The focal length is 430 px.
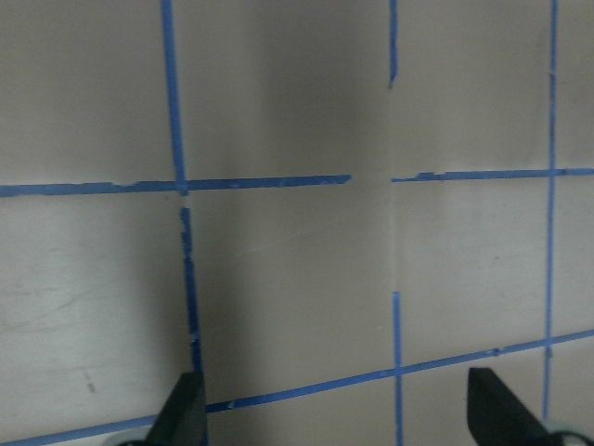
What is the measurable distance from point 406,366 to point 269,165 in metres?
0.307

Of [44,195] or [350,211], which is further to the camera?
[350,211]

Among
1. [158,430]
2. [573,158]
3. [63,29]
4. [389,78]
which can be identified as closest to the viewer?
[158,430]

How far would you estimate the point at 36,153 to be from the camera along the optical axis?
0.383 m

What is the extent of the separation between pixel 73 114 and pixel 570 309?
26.87 inches

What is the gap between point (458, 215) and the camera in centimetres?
54.3

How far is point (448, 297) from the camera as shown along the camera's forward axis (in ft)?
1.824

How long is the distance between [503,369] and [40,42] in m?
0.662

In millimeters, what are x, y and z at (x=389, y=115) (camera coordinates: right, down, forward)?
(96, -121, 492)

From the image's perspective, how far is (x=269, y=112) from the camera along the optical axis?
1.468 feet

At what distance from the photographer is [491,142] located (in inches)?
21.42

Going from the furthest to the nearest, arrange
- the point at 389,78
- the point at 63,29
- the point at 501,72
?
the point at 501,72
the point at 389,78
the point at 63,29

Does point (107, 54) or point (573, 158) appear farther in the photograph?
point (573, 158)

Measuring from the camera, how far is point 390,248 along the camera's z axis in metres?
0.517

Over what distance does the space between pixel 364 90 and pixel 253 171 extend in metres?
0.153

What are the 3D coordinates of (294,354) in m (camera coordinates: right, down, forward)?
(-0.011, 0.150, 0.494)

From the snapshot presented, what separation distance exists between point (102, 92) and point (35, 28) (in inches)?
2.80

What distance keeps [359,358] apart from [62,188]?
370mm

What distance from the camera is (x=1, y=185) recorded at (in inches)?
14.88

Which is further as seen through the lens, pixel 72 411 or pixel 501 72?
pixel 501 72

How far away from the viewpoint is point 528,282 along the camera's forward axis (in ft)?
1.962

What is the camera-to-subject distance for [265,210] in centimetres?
46.1

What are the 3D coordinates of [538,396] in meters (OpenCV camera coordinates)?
(0.344, 0.255, 0.635)
